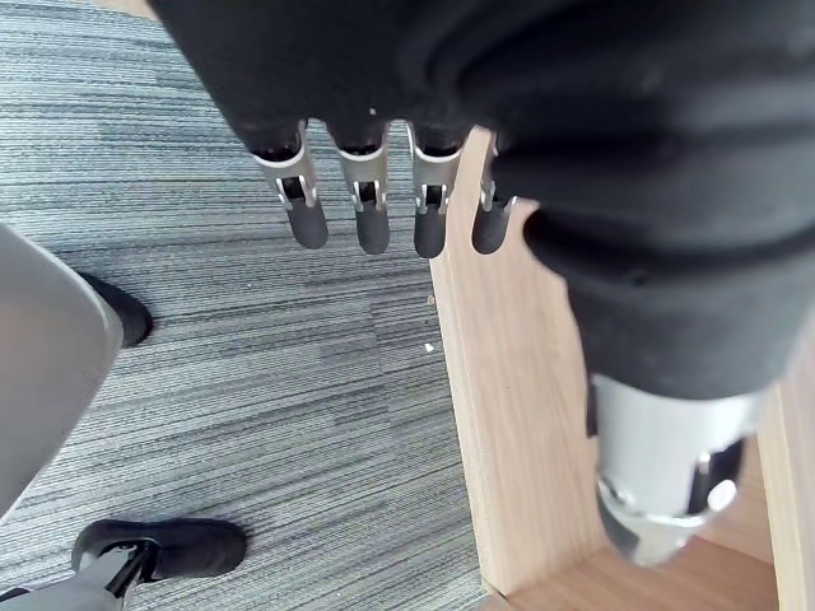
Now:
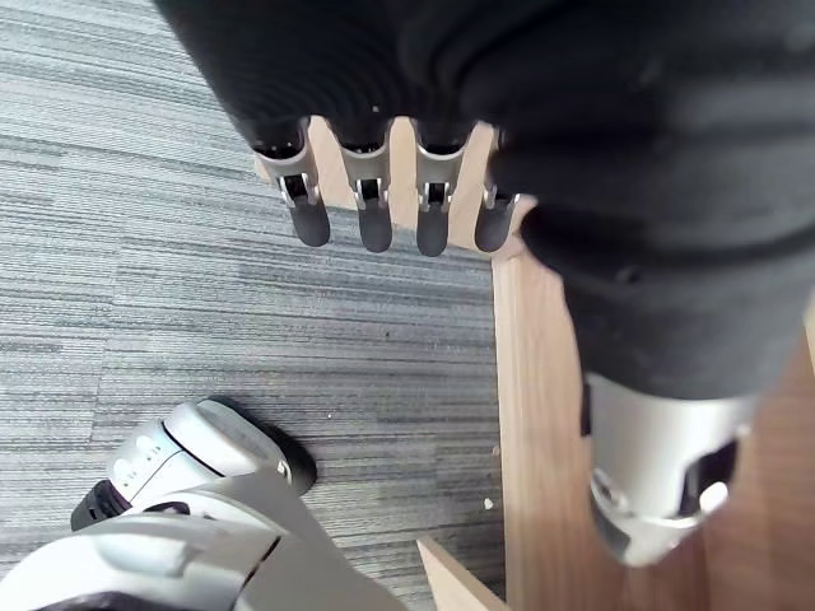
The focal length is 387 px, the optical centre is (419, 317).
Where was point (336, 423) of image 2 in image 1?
[259, 291]
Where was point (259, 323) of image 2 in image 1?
[140, 191]
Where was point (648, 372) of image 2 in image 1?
on the gripper
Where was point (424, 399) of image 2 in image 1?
[350, 257]
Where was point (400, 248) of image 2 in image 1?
hidden
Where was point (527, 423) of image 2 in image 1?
[456, 264]
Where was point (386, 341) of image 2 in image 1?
hidden
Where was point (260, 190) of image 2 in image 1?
[103, 29]
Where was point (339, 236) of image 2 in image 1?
hidden
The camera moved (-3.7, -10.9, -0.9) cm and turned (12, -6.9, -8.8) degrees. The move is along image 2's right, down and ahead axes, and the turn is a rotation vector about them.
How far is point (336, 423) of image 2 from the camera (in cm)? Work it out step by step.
Same point in image 1: (259, 291)
Lens distortion: small
Without the rotation = (259, 291) rotated by (-12, 6.9, 8.8) degrees = (310, 352)
Parallax in y = 352 - 423 = -71 px
Pixels from centre = 352 - 317 = 35 px
Depth = (focal length * move down - pixels from centre * move ahead) / parallax = (387 * (-10.9) - 35 * (-0.9)) / (-71) = (-4218.3 - (-31.5)) / (-71) = -4186.8 / (-71) = 59.0 cm
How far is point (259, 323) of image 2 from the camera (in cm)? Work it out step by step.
Same point in image 1: (140, 191)
Lens distortion: small
Without the rotation = (140, 191) rotated by (-12, 6.9, 8.8) degrees = (231, 249)
Parallax in y = 249 - 323 = -74 px
Pixels from centre = 249 - 317 = -68 px
Depth = (focal length * move down - pixels from centre * move ahead) / parallax = (387 * (-10.9) - (-68) * (-0.9)) / (-74) = (-4218.3 - 61.2) / (-74) = -4279.5 / (-74) = 57.8 cm
